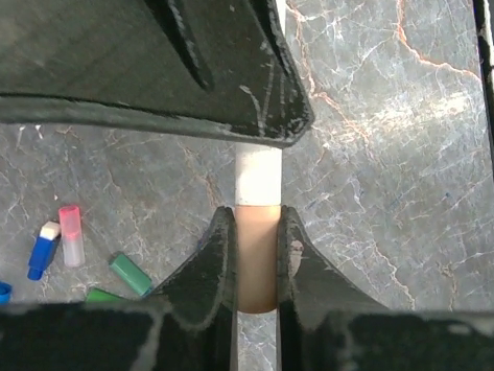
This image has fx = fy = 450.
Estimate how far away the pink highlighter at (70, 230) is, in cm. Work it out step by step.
Real span ≈ 4.0 cm
Edge pixels: (68, 206), (75, 265)
Span in the image = sqrt((75 - 68)^2 + (265 - 206)^2) = 59 px
Distance = focal length * real span / span in the image = 450 * 4.0 / 59 = 30.5 cm
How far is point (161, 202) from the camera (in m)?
0.301
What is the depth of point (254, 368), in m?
0.101
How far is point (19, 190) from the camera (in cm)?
29.3
